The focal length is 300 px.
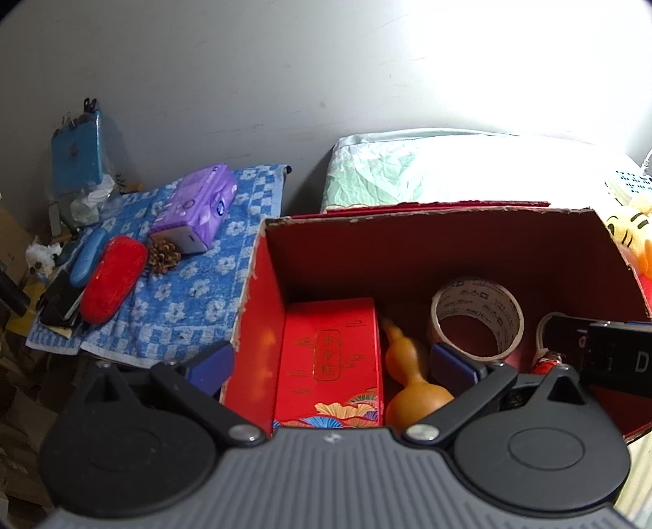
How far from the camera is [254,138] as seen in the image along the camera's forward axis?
1.970ft

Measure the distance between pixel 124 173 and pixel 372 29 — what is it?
2.344 ft

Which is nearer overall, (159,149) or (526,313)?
(526,313)

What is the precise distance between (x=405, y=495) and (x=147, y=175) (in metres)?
0.865

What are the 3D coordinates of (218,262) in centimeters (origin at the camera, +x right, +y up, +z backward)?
(-16.8, 1.1, -41.4)

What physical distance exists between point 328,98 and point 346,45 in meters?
0.118

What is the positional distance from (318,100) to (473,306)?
18.89 inches

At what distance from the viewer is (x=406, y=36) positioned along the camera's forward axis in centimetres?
41.4

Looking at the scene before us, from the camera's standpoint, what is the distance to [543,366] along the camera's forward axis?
202 millimetres

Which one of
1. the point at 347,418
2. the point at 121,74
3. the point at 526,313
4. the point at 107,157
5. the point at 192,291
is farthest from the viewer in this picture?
the point at 107,157

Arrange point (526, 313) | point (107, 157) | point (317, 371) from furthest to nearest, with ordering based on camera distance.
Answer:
point (107, 157) → point (526, 313) → point (317, 371)

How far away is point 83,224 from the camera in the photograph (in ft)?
1.891

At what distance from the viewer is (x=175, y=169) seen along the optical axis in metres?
0.662

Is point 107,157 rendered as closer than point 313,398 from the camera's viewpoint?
No

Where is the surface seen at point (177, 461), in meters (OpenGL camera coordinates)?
(-0.031, -0.038, -0.045)

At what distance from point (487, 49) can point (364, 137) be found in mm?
314

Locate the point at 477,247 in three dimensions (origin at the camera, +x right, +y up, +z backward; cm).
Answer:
(11.9, 2.0, -23.5)

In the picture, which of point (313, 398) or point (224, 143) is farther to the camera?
point (224, 143)

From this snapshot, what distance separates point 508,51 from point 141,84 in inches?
30.28

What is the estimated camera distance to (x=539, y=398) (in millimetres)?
64

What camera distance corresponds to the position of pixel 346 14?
1.279 feet

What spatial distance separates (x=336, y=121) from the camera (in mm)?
564

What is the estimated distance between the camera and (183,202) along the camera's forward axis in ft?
1.375
